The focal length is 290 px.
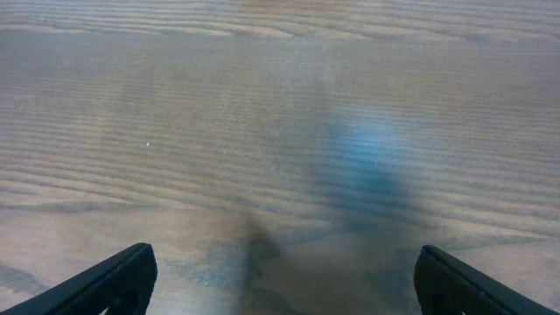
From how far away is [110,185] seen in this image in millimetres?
210

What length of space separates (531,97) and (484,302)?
236mm

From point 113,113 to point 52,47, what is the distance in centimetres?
12.8

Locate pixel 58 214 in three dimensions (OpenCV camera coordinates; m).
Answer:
(-0.160, 0.041, 0.201)

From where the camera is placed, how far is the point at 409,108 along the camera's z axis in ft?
0.741

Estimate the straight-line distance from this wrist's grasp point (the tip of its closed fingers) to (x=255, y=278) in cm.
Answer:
8.8

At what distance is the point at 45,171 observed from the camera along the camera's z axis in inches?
8.62

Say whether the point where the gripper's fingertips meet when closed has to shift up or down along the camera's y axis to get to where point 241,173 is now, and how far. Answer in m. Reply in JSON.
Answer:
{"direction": "up", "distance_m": 0.022}

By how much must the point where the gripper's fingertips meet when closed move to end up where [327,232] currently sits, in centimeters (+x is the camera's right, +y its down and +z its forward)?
(3.0, 1.4, 8.8)

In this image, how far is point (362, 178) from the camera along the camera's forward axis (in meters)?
0.200

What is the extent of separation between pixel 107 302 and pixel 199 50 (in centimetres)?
25.1

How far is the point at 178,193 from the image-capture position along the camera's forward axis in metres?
0.203

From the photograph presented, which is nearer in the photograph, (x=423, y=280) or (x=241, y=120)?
(x=423, y=280)

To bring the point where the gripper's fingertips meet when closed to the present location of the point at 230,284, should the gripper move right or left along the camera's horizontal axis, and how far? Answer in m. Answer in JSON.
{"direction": "left", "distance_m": 0.030}

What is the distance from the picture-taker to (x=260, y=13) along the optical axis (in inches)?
11.69

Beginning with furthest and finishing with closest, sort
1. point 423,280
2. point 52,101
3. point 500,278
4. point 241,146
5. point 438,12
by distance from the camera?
point 438,12 > point 52,101 > point 241,146 > point 500,278 > point 423,280

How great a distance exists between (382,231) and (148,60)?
10.10 inches

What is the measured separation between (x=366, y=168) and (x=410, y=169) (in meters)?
0.031

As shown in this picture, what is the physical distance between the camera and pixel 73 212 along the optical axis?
0.660 ft

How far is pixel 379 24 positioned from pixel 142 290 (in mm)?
292

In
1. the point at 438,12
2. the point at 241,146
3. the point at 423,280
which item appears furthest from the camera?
the point at 438,12

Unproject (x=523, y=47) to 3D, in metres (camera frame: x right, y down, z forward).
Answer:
(0.215, -0.098, 0.250)

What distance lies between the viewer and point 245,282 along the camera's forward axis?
0.172 metres

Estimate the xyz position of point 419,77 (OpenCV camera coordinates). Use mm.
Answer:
(117, -69, 241)

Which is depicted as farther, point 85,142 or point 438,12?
point 438,12

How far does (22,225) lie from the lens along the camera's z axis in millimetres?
199
